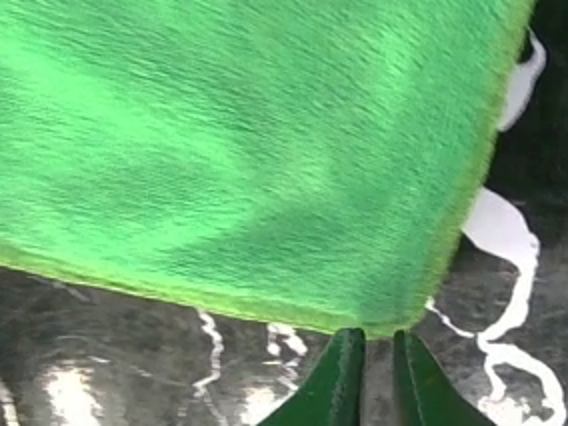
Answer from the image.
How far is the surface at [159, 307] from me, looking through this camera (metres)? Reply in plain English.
The picture puts the surface at [159, 307] at a depth of 0.184m.
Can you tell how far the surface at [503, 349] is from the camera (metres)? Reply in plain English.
The estimated depth of the surface at [503, 349] from the camera is 0.165m.
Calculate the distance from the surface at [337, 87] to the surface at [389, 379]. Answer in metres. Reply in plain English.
Straight-line distance, the surface at [337, 87] to the surface at [389, 379]: 0.068m.
